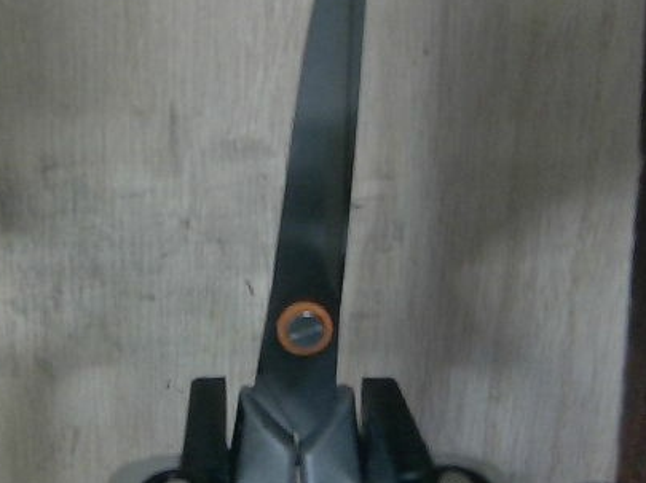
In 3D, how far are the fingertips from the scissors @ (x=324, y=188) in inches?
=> 2.2 inches
